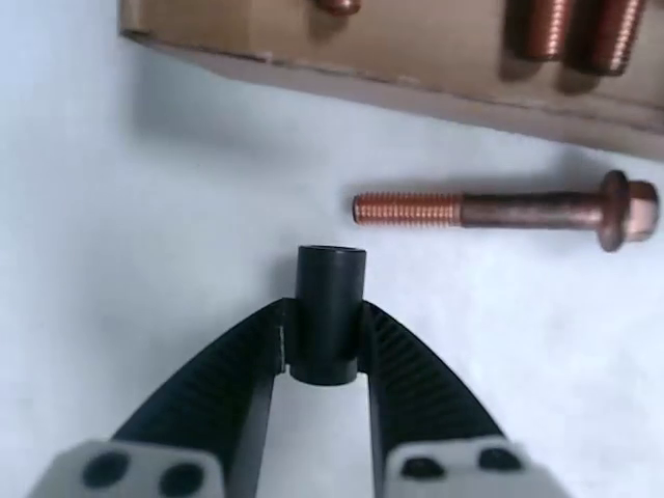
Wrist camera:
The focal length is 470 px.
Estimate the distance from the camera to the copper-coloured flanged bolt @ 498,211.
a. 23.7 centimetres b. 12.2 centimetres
b

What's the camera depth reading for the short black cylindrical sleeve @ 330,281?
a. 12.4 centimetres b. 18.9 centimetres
a

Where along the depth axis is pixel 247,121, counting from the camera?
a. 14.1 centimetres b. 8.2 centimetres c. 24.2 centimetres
a

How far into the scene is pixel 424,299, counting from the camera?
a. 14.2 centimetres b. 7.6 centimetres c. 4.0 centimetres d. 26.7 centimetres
a

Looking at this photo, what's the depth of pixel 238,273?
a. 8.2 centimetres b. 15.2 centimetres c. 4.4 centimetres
b

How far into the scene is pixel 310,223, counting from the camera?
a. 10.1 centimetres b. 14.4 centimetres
b

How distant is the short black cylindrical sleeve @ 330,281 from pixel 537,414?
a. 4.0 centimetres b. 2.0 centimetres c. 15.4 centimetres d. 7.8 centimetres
d

